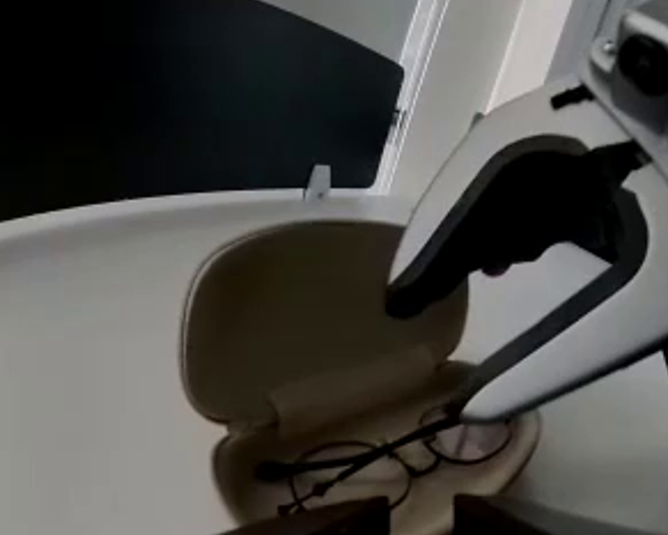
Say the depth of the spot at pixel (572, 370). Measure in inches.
3
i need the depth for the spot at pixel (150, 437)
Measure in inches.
6
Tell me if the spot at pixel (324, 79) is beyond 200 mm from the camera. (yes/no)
Yes.
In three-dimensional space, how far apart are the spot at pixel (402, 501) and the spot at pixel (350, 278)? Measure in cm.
10
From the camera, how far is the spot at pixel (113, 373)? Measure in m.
0.19
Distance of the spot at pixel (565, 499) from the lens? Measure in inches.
5
